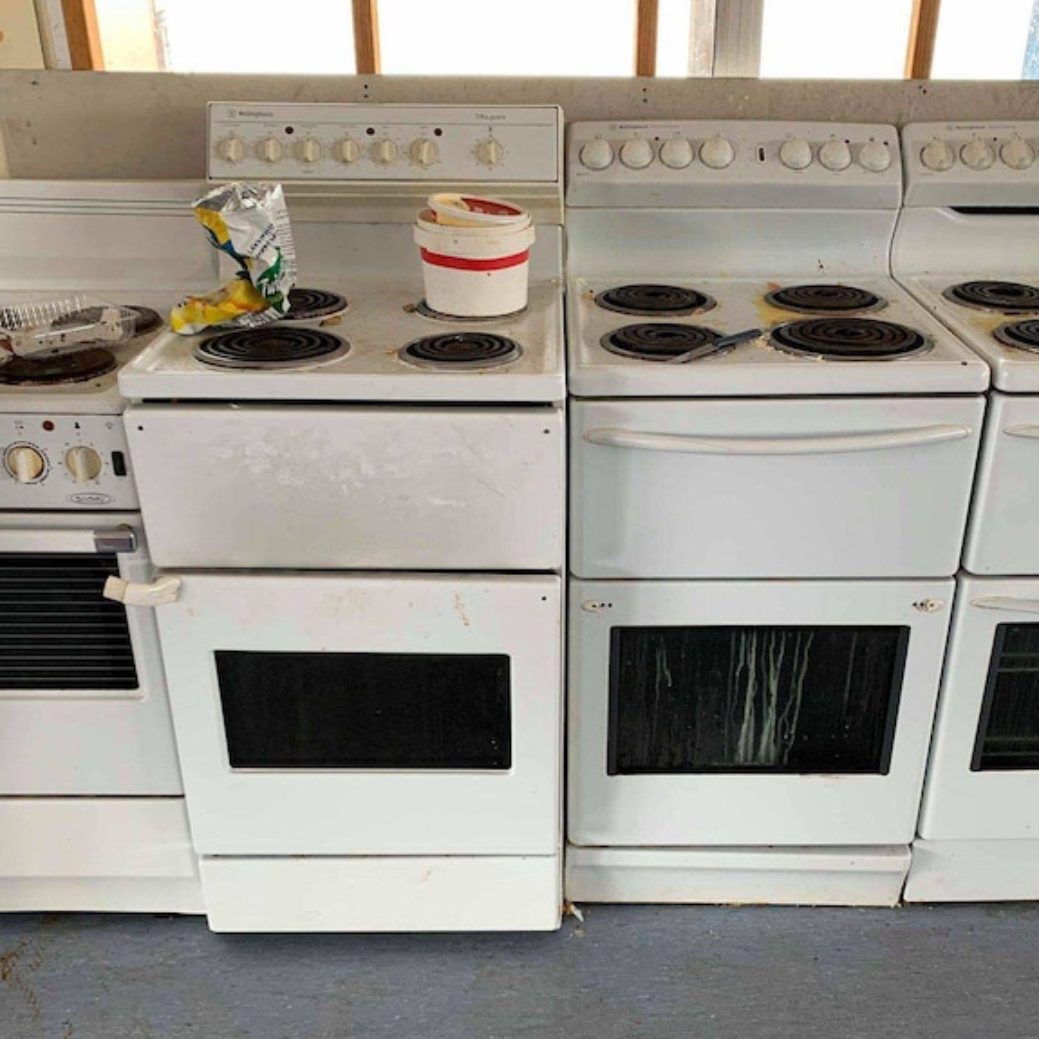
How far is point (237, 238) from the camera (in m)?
1.471
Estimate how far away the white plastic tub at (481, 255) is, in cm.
153.0
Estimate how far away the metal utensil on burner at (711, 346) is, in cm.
143.9
